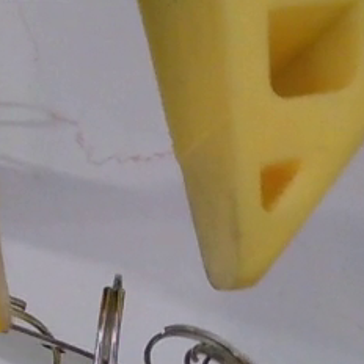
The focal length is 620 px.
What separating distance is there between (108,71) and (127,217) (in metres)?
0.161

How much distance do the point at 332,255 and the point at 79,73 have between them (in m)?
0.298

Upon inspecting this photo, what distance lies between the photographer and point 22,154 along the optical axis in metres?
0.565

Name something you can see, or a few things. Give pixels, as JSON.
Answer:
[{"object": "keyring", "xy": [54, 348]}, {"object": "silvery split ring", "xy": [110, 332]}]

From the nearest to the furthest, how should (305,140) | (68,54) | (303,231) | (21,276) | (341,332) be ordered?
(305,140) → (21,276) → (341,332) → (303,231) → (68,54)

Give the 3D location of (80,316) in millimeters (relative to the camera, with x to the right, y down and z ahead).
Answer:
(-85, 112, 510)

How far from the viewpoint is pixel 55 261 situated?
20.73 inches

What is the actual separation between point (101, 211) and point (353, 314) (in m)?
0.238

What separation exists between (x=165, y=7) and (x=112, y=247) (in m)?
0.463

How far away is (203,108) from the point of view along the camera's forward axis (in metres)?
0.081

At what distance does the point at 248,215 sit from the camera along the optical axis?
7.5cm

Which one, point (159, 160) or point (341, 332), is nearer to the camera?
point (341, 332)

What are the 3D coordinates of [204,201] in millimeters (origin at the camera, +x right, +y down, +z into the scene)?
(3, 3, 86)

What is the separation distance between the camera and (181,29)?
0.085 metres

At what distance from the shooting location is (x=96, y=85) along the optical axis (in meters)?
0.614

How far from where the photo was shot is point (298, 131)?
2.89 inches

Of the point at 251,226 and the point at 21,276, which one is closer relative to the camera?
the point at 251,226

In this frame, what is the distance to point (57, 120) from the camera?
588mm
